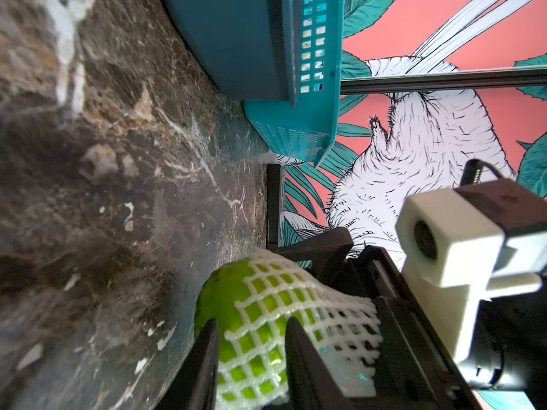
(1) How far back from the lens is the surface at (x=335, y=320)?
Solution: ~13.5 centimeters
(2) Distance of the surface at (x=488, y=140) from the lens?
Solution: ~70.4 centimeters
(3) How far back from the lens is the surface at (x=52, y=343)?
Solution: ~6.6 centimeters
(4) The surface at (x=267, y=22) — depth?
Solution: ~10.8 centimeters
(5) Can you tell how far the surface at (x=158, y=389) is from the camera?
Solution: ~12.6 centimeters
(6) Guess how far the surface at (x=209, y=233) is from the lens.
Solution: ~18.9 centimeters
